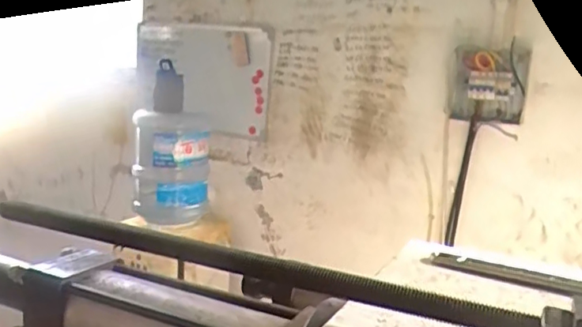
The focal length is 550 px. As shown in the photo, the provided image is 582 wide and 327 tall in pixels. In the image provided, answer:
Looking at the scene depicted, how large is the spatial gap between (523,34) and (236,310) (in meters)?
1.18

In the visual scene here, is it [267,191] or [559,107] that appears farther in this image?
[267,191]

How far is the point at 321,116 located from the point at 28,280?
1.14m

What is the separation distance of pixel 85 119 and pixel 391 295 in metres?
1.63

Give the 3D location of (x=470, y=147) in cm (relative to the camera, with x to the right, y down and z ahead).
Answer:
(48.8, -4.4, 149.6)

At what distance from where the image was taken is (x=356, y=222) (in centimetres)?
172.3

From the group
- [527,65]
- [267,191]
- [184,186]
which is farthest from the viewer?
[267,191]

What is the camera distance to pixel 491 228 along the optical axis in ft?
4.96

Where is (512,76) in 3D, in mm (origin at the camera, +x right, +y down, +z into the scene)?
(570, -224, 1416)

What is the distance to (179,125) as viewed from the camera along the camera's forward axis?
149.7 cm

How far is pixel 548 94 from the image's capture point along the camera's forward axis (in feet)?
4.83

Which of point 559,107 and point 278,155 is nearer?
point 559,107

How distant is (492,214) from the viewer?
59.49 inches

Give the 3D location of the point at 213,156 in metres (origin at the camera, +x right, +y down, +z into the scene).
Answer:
(-0.245, -0.021, 1.734)

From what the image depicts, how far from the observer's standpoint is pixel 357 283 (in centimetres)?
46.2

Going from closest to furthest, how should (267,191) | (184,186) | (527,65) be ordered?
(527,65)
(184,186)
(267,191)

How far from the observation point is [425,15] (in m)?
1.56

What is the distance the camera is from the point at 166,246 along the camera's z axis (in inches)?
21.77

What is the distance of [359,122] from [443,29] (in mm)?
354

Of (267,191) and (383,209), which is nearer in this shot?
(383,209)

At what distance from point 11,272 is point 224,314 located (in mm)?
268

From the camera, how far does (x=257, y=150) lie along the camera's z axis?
1.80 metres

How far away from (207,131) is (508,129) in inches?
33.04
